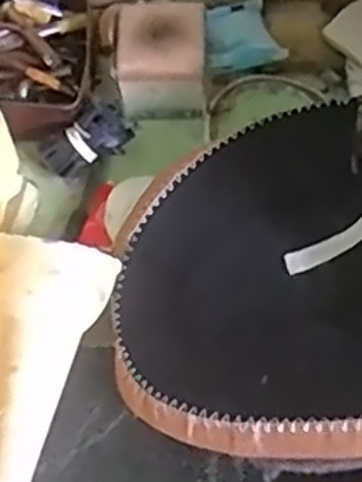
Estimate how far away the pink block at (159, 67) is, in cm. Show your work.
Edges: (159, 0), (159, 118)
True size ~ 7.6 cm
Size in pixels = 118 - 0 = 118 px
Focal length ~ 780 px
Depth = focal length * true size / size in pixels = 780 * 7.6 / 118 = 50.2 cm
